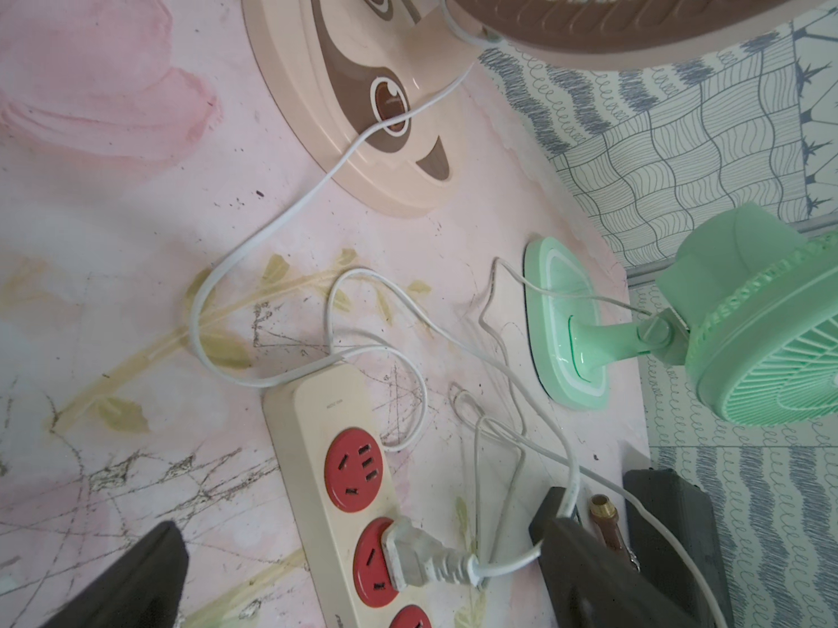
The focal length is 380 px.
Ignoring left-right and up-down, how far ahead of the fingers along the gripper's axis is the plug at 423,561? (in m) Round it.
About 0.05 m.
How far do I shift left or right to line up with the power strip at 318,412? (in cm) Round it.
Left: 2 cm.
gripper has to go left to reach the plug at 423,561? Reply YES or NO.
NO.
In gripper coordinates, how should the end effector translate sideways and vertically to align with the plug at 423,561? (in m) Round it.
Right: 0.03 m, down: 0.08 m.
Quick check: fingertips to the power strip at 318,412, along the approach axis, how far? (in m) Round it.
About 0.08 m.
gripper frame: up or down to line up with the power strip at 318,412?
Down.
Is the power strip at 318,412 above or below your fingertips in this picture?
Above.
